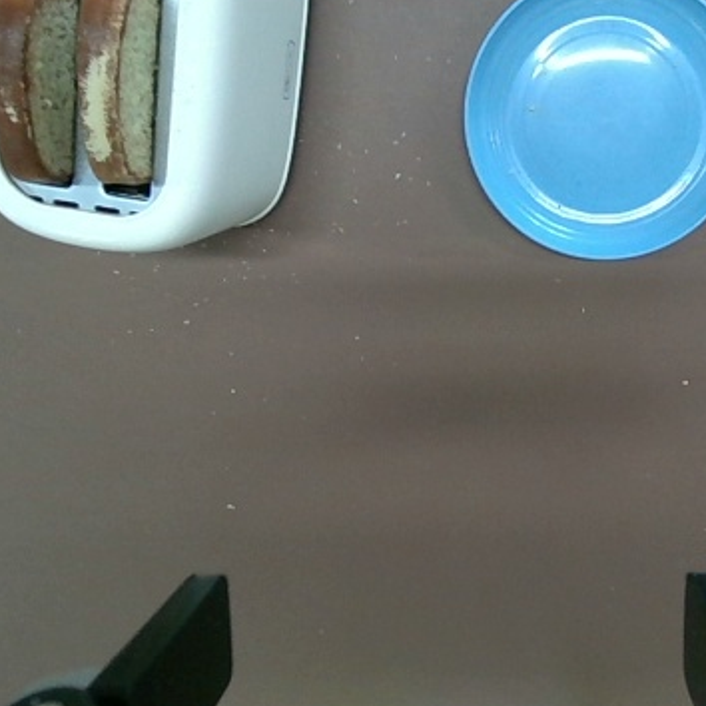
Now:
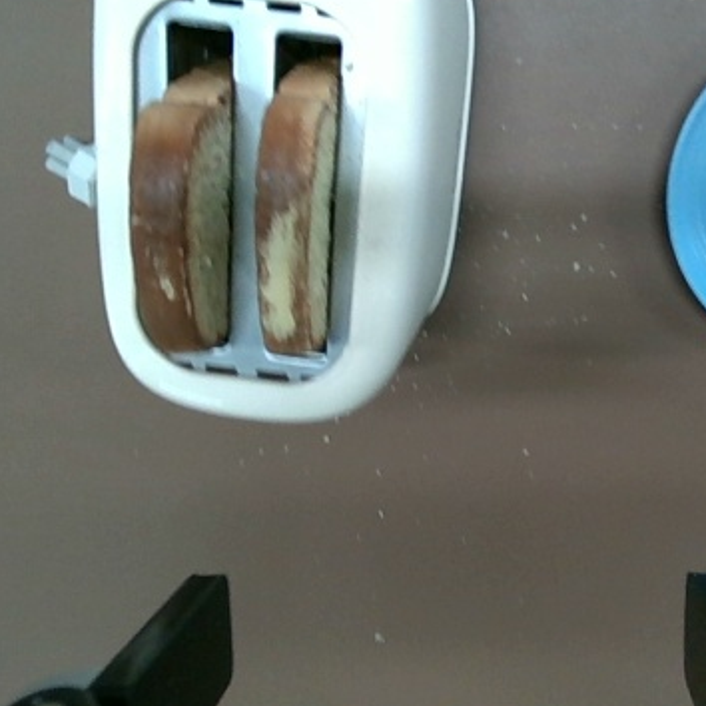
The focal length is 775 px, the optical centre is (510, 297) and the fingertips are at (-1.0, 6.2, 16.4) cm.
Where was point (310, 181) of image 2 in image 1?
[120, 35]
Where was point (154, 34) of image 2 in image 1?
out of view
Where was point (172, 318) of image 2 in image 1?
[16, 139]
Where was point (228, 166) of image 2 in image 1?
[72, 37]
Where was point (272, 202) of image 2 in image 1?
[89, 48]
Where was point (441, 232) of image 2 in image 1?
[271, 125]
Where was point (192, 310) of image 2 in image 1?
[33, 135]
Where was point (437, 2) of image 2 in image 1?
out of view
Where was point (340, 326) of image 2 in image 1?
[161, 171]
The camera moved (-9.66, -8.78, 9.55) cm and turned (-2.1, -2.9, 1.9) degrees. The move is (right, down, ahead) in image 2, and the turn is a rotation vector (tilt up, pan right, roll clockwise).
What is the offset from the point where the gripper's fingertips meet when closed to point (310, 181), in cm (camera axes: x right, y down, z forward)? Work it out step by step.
In image 1: (120, 35)
Lens distortion: small
Without the rotation = (120, 35) rotated by (2.1, 2.9, -1.9) degrees = (155, 22)
Parallax in y = 22 - 181 = -159 px
Pixels from centre = 22 - 297 = -275 px
Depth = (focal length * move down - pixels from centre * move ahead) / parallax = (775 * (-8.78) - (-275) * 9.55) / (-159) = (-6804.5 - (-2626.25)) / (-159) = -4178.25 / (-159) = 26.3 cm
Right of the camera = (x - centre x) * depth / focal length = (310 - 510) * 26.3 / 775 = -6.8 cm
Down from the camera = (y - centre y) * depth / focal length = (181 - 297) * 26.3 / 775 = -3.9 cm
Offset = (right, down, depth) - fingertips = (-6.8, -3.9, 26.3) - (-1.0, 6.2, 16.4) = (-5.8, -10.1, 9.9) cm
Is that point where the fingertips would close? no
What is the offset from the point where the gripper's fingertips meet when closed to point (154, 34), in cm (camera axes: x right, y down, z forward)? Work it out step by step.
In image 1: out of view, so can't triangulate
Estimated depth ≈ 28.7 cm
Right of the camera = (x - centre x) * depth / focal length = (154 - 510) * 28.7 / 775 = -13.2 cm
Down from the camera = (y - centre y) * depth / focal length = (34 - 297) * 28.7 / 775 = -9.7 cm
Offset = (right, down, depth) - fingertips = (-13.2, -9.7, 28.7) - (-1.0, 6.2, 16.4) = (-12.2, -15.9, 12.3) cm
Is that point where the fingertips would close? no
